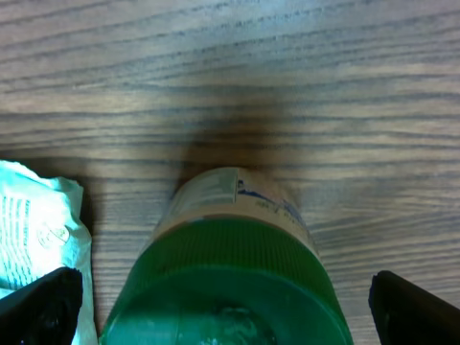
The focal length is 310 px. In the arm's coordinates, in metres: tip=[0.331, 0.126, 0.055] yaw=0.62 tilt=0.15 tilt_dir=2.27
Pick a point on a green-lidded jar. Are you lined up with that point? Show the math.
Green-lidded jar: pixel (228, 287)
Spot straight below the gripper: (226, 285)
Gap right in the picture ≈ 0.000 m
Gap up in the picture ≈ 0.014 m
Picture right, in the arm's axes = (cos(yaw), sin(yaw)) = (cos(0.62), sin(0.62)) = (0.814, 0.581)
Picture up, in the arm's axes = (-sin(yaw), cos(yaw)) = (-0.581, 0.814)
Move = gap right × picture right + gap up × picture up = 0.000 × (0.814, 0.581) + 0.014 × (-0.581, 0.814) = (-0.008, 0.011) m
Target = tip + move = (0.331, 0.126) + (-0.008, 0.011) = (0.323, 0.137) m
Length of the move = √((-0.008)² + 0.011²) = 0.014 m
Lined up (within 0.02 m)? 0.014 < 0.02, so yes
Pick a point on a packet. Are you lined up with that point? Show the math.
Packet: pixel (7, 230)
Spot straight below the gripper: (226, 285)
Gap right in the picture ≈ -0.094 m
Gap up in the picture ≈ -0.001 m
Picture right, in the arm's axes = (cos(yaw), sin(yaw)) = (cos(0.62), sin(0.62)) = (0.814, 0.581)
Picture up, in the arm's axes = (-sin(yaw), cos(yaw)) = (-0.581, 0.814)
Move = gap right × picture right + gap up × picture up = -0.094 × (0.814, 0.581) + (-0.001) × (-0.581, 0.814) = (-0.076, -0.055) m
Target = tip + move = (0.331, 0.126) + (-0.076, -0.055) = (0.255, 0.071) m
Length of the move = √((-0.076)² + (-0.055)²) = 0.094 m
Lined up (within 0.02 m)? 0.094 ≥ 0.02, so no
